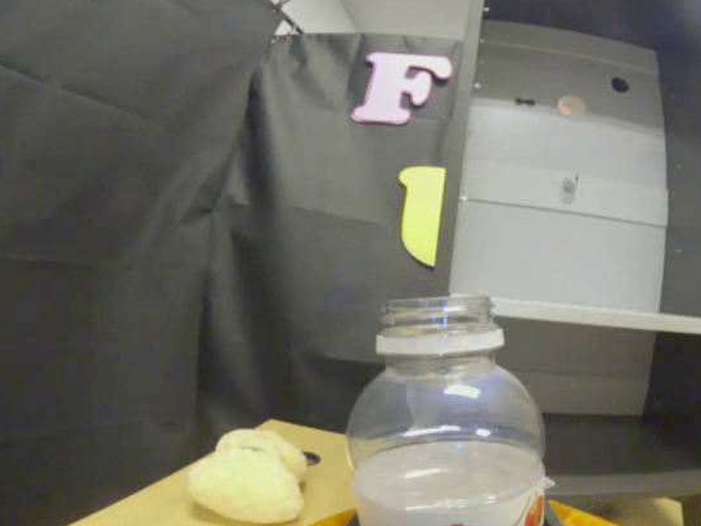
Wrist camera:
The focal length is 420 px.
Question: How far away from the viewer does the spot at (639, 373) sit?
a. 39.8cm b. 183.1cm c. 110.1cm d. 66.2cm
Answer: a

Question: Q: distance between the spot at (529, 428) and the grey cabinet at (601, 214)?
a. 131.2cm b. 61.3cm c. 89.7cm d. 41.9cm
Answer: d

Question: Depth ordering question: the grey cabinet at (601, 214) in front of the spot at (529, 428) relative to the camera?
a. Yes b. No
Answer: b

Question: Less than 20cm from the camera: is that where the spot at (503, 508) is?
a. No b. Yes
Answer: b

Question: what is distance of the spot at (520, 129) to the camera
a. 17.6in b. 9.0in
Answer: a

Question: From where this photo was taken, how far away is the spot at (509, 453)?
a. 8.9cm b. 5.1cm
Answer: a

